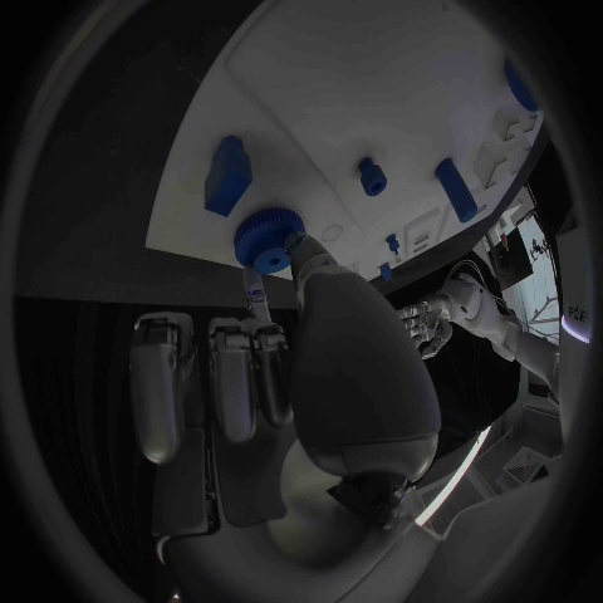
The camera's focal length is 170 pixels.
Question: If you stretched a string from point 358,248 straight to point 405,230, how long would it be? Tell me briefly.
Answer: Best guess: 6.8 centimeters.

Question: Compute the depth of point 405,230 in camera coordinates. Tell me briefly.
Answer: Around 19.1 centimeters.

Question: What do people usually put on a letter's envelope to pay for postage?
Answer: A stamp

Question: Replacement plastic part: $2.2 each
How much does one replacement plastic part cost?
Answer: $2.2

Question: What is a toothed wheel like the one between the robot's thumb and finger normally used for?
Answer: It is used to pass turning motion from one part of a machine to another.

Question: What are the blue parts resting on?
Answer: A white board or tabletop

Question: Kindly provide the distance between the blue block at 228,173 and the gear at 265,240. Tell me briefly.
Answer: I'd say 6.6 centimeters.

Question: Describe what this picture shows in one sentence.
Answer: A robot hand seen from its wrist holds a blue gear over a white surface with other blue parts, while another robotic hand is visible to the right.

